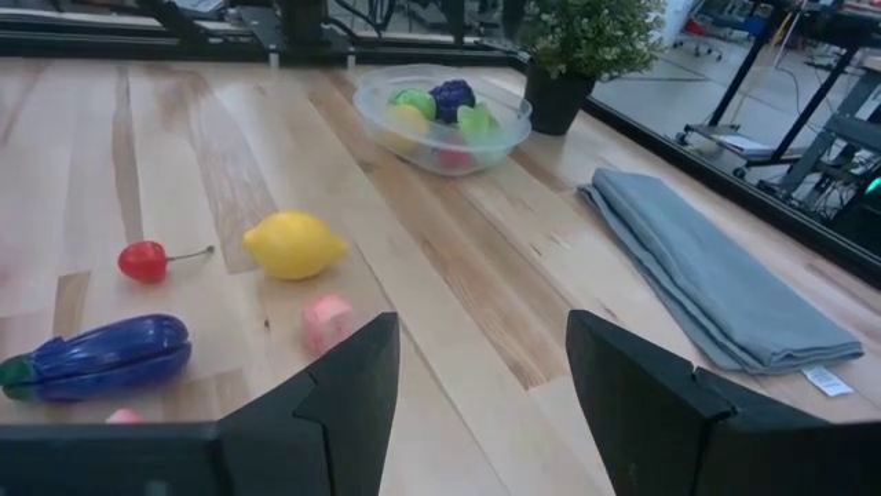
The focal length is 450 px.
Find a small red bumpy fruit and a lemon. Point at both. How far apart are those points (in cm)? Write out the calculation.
Small red bumpy fruit: at (142, 261), depth ≈ 25.6 cm
Lemon: at (295, 247), depth ≈ 26.8 cm
Difference in the image plane ≈ 8.5 cm
Depth difference = 26.8 − 25.6 = 1.2 cm
Straight-line distance = √(difference in the image plane² + depth difference²) = √(8.5² + 1.2²) = 8.6 cm
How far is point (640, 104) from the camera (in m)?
3.419
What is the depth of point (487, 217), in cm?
39.5
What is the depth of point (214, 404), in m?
0.215
